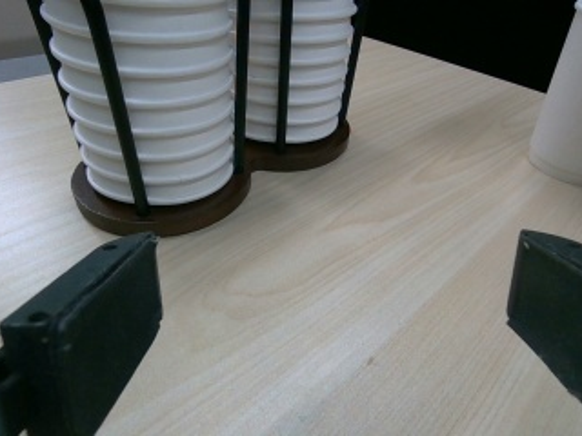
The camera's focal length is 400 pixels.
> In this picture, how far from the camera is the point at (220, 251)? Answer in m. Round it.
0.21 meters from the camera.
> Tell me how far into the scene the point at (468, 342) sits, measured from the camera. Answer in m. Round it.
The point at (468, 342) sits about 0.17 meters away.
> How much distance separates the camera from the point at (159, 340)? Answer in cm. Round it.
Looks like 17 centimeters.
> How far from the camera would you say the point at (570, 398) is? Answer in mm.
Maybe 156 millimeters.
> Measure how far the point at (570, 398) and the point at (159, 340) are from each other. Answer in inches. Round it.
Close to 7 inches.
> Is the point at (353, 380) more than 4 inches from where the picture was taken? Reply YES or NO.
YES
